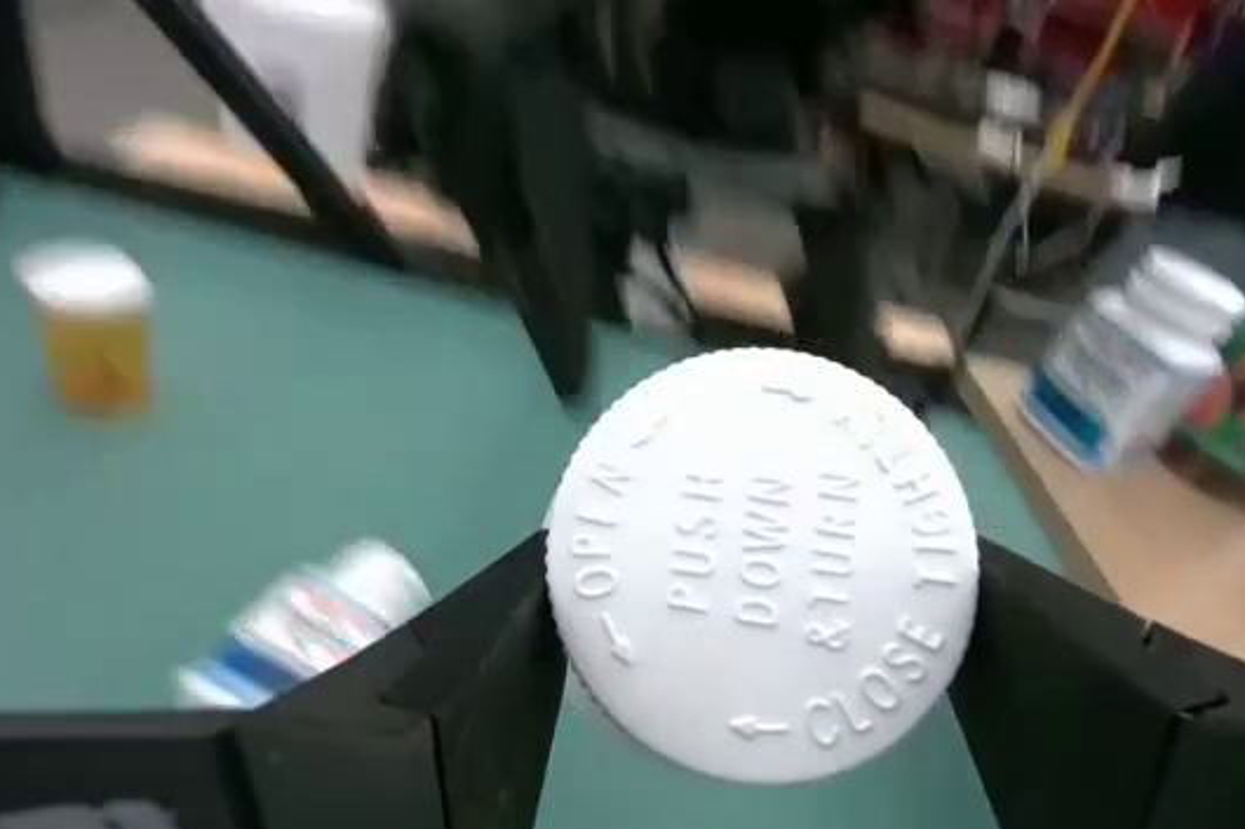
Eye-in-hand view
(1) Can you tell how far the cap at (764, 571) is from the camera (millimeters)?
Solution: Estimated at 87 mm.
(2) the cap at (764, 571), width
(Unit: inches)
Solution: Approximately 2.0 in.
